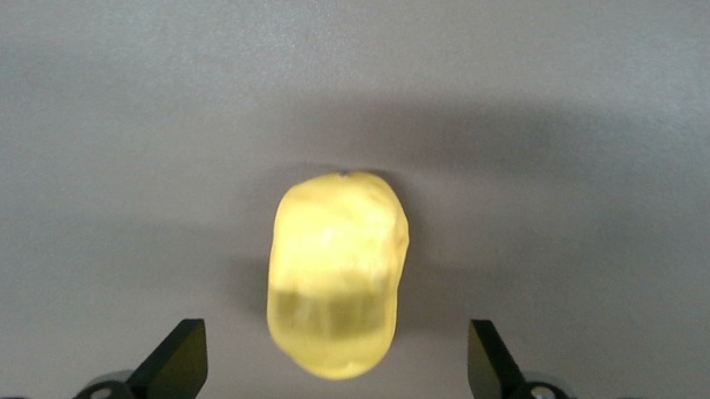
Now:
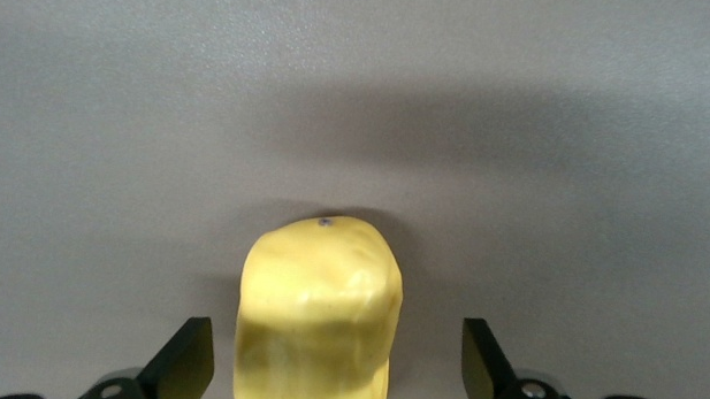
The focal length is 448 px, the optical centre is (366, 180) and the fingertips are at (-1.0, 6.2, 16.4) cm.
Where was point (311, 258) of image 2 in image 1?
[333, 201]
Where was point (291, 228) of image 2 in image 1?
[316, 179]
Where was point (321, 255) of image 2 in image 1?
[342, 199]
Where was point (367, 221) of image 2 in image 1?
[380, 178]
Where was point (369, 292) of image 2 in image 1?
[382, 230]
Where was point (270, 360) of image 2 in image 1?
[299, 287]
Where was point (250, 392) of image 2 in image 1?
[281, 316]
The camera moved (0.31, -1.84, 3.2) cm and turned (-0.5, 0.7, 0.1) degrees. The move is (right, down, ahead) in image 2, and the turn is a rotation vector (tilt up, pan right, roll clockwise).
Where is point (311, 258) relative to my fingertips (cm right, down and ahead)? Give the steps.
In image 1: (333, 201)
Lens distortion: small
Without the rotation = (333, 201) rotated by (0.5, -0.7, -0.1) degrees = (328, 197)
Disparity in y = 197 - 258 = -61 px
Pixels from centre = 197 - 180 = 17 px
Depth = (focal length · move down - pixels from centre · move ahead) / disparity = (448 · (-1.84) - 17 · 3.2) / (-61) = (-824.32 - 54.4) / (-61) = -878.72 / (-61) = 14.4 cm
Right of the camera = (x - centre x) · depth / focal length = (311 - 366) · 14.4 / 448 = -1.8 cm
Down from the camera = (y - centre y) · depth / focal length = (258 - 180) · 14.4 / 448 = 2.5 cm
From the fingertips = (right, down, depth) - fingertips = (-1.8, 2.5, 14.4) - (-1.0, 6.2, 16.4) = (-0.8, -3.7, -2.0) cm
Between the fingers? no
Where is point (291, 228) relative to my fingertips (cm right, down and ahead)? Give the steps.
In image 1: (316, 179)
Lens distortion: small
Without the rotation = (316, 179) rotated by (0.5, -0.7, -0.1) degrees = (310, 175)
Disparity in y = 175 - 228 = -53 px
Pixels from centre = 175 - 180 = -5 px
Depth = (focal length · move down - pixels from centre · move ahead) / disparity = (448 · (-1.84) - (-5) · 3.2) / (-53) = (-824.32 - (-16)) / (-53) = -808.32 / (-53) = 15.3 cm
Right of the camera = (x - centre x) · depth / focal length = (291 - 366) · 15.3 / 448 = -2.6 cm
Down from the camera = (y - centre y) · depth / focal length = (228 - 180) · 15.3 / 448 = 1.6 cm
From the fingertips = (right, down, depth) - fingertips = (-2.6, 1.6, 15.3) - (-1.0, 6.2, 16.4) = (-1.6, -4.6, -1.1) cm
Between the fingers? no
